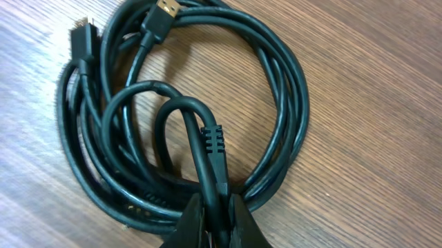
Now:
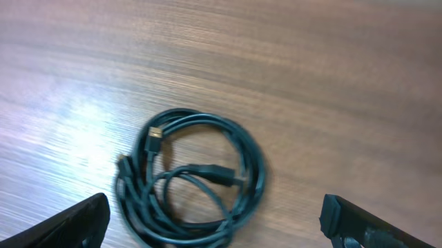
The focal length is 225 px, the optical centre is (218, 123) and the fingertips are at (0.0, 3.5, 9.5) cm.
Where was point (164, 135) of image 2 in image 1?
[178, 21]
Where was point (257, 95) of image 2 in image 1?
[336, 24]
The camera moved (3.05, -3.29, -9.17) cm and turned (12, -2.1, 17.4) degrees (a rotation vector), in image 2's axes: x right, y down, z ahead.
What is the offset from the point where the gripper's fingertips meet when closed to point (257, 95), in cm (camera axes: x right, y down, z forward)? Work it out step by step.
In image 1: (336, 24)
Lens distortion: small
Corrected for the turn = (336, 24) rotated by (-12, 2.1, -17.4) degrees = (310, 45)
Parallax in x = 310 - 257 = 53 px
Pixels from centre = 310 - 218 = 92 px
Depth = (focal length * move right - pixels from centre * move ahead) / parallax = (225 * 3.05 - 92 * (-9.17)) / 53 = (686.25 - (-843.64)) / 53 = 1529.89 / 53 = 28.9 cm
Right of the camera = (x - centre x) * depth / focal length = (257 - 218) * 28.9 / 225 = 5.0 cm
Down from the camera = (y - centre y) * depth / focal length = (95 - 123) * 28.9 / 225 = -3.6 cm
Offset = (right, down, depth) - fingertips = (5.0, -3.6, 28.9) - (0.0, 3.5, 9.5) = (5.0, -7.1, 19.4) cm
Between the fingers? no
